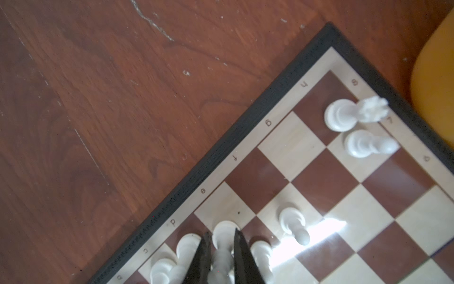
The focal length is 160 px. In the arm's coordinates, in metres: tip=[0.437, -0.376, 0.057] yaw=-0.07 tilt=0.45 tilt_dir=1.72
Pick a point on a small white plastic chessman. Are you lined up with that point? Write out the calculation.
Small white plastic chessman: at (223, 242)
Where the gripper would land: (221, 240)
Error right in the picture ≈ 0.000 m
Error up in the picture ≈ -0.006 m
Picture right, in the arm's axes = (cos(yaw), sin(yaw)) = (cos(-0.07), sin(-0.07)) = (0.998, -0.070)
Picture up, in the arm's axes = (-sin(yaw), cos(yaw)) = (0.070, 0.998)
Move = error right * picture right + error up * picture up = 0.000 * (0.998, -0.070) + (-0.006) * (0.070, 0.998) = (0.000, -0.006) m
Target = tip + move = (0.437, -0.376) + (0.000, -0.006) = (0.437, -0.382) m
Length of the move = sqrt(0.000^2 + (-0.006)^2) = 0.006 m
Lined up (within 0.02 m)? 0.006 < 0.02, so yes
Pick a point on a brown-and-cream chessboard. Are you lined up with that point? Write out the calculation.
Brown-and-cream chessboard: at (317, 182)
Where the gripper would land: (221, 240)
Error right in the picture ≈ 0.063 m
Error up in the picture ≈ 0.028 m
Picture right, in the arm's axes = (cos(yaw), sin(yaw)) = (cos(-0.07), sin(-0.07)) = (0.998, -0.070)
Picture up, in the arm's axes = (-sin(yaw), cos(yaw)) = (0.070, 0.998)
Move = error right * picture right + error up * picture up = 0.063 * (0.998, -0.070) + 0.028 * (0.070, 0.998) = (0.065, 0.024) m
Target = tip + move = (0.437, -0.376) + (0.065, 0.024) = (0.502, -0.352) m
Length of the move = sqrt(0.065^2 + 0.024^2) = 0.069 m
Lined up (within 0.02 m)? 0.069 >= 0.02, so no
